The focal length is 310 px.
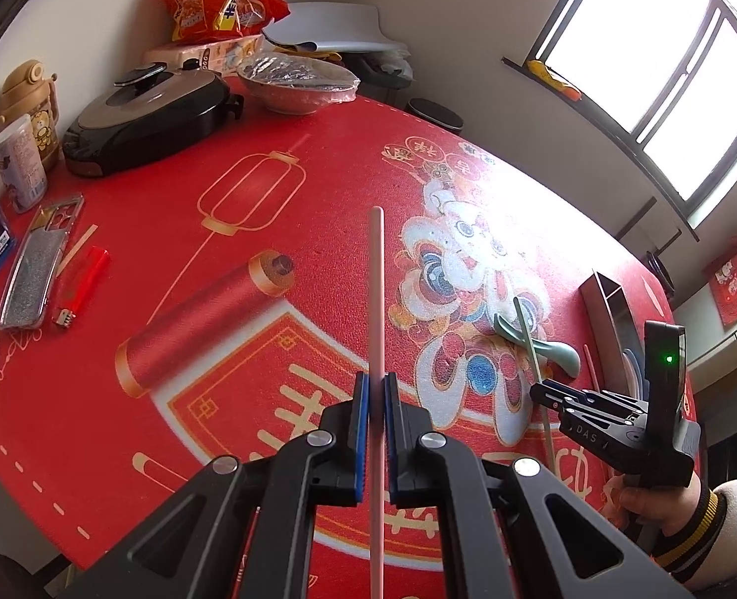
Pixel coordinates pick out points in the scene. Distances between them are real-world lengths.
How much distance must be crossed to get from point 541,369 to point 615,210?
1.485m

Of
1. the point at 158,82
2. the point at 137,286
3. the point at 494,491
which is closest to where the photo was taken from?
the point at 494,491

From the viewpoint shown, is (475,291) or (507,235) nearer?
(475,291)

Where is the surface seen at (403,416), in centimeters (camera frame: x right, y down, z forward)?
(1.1, 3.8, 9.4)

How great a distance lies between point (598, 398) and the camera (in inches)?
8.55

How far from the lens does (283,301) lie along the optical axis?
0.242 metres

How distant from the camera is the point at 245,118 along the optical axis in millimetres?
379

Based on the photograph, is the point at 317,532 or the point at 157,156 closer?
the point at 317,532

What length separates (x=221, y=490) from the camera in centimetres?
5.6

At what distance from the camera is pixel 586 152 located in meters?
1.004

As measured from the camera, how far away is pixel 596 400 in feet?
0.719

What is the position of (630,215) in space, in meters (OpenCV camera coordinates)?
(1.376, -0.446, 1.127)

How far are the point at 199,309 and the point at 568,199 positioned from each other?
1.582m

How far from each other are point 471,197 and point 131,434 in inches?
19.15

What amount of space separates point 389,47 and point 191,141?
86.5 cm

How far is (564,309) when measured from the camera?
1.162 feet

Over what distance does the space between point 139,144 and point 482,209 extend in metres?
0.469

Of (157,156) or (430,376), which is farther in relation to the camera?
(157,156)

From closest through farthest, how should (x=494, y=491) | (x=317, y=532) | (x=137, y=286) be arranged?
(x=494, y=491), (x=317, y=532), (x=137, y=286)

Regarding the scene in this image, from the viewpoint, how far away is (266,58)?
1.153ft

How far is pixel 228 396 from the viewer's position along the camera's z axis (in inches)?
7.43

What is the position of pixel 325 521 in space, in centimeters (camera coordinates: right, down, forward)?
(-2.9, 14.5, 16.1)

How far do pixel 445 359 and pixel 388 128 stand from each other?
41.4cm
